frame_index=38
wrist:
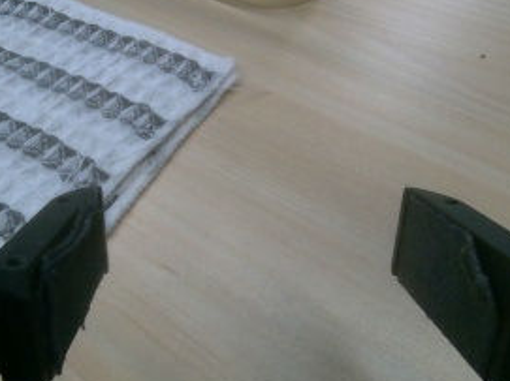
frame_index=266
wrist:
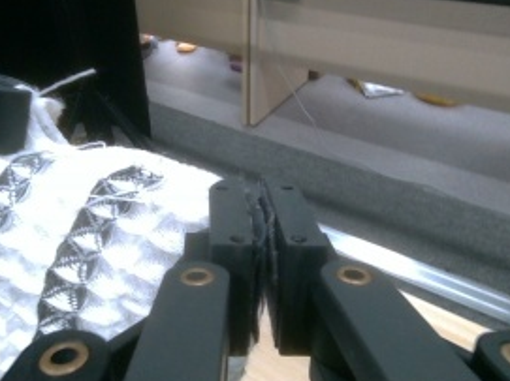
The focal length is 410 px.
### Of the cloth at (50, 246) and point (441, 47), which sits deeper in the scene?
Point (441, 47)

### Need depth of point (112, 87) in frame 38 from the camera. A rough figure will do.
19 cm

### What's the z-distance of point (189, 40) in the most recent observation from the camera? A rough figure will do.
174 cm

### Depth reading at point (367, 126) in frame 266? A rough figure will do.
188 cm

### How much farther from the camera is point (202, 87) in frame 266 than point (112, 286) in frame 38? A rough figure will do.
199 cm

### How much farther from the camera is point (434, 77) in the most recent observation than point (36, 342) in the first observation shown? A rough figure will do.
133 cm

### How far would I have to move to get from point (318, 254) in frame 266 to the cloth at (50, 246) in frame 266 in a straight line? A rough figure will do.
7 cm

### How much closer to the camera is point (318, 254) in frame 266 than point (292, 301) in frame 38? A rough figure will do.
6 cm

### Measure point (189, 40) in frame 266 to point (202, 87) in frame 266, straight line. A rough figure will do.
41 cm

